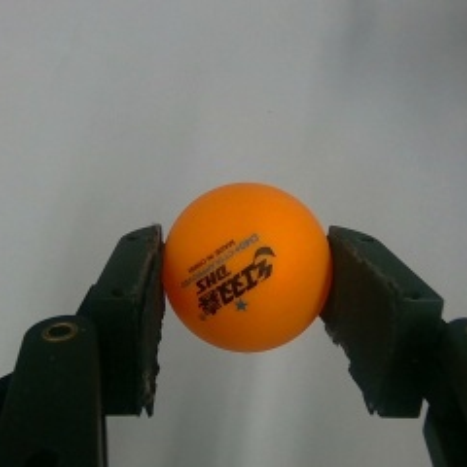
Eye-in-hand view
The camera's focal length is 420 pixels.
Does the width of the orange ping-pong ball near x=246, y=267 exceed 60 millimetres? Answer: nope
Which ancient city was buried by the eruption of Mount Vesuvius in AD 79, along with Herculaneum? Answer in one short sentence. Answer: The city of Pompeii was buried by that eruption.
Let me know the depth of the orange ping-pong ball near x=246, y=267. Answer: roughly 76 millimetres
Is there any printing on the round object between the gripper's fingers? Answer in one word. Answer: Yes
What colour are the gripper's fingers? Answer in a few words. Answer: Very dark, nearly black
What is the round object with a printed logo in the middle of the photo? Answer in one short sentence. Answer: It is a ping-pong ball.
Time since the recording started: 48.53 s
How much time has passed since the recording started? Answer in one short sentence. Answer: 48.53 seconds have passed since the recording started.
